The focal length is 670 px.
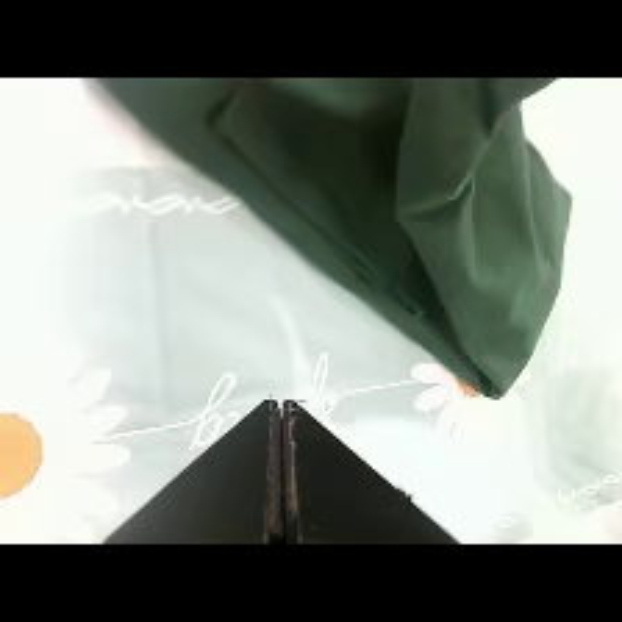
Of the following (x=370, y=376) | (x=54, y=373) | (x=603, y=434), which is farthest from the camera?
(x=603, y=434)

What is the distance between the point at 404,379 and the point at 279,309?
10.4 centimetres

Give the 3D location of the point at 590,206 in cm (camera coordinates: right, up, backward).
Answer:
(24.7, 9.5, -54.8)

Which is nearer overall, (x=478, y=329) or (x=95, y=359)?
(x=95, y=359)

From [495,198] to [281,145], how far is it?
0.532 ft

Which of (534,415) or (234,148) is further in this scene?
(534,415)

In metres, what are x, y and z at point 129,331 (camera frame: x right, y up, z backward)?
(-0.080, -0.005, -0.331)

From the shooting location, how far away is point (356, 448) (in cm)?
40.8

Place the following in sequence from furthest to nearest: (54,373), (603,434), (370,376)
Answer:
(603,434), (370,376), (54,373)

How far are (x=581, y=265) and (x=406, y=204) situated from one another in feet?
0.702

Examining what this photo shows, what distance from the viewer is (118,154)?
33.1cm

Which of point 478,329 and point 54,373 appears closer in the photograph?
point 54,373

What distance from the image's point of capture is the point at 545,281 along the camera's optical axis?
0.491 metres

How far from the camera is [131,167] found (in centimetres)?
33.5

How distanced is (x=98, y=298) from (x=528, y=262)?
301 mm

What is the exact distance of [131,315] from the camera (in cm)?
33.3

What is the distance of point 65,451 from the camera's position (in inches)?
12.31

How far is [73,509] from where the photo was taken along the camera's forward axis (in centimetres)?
31.4

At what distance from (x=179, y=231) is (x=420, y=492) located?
231mm

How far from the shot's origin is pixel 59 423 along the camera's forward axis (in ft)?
1.023

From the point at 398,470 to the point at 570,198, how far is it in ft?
0.882

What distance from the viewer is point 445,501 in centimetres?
44.8

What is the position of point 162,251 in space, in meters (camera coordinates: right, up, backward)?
(-0.065, 0.036, -0.343)
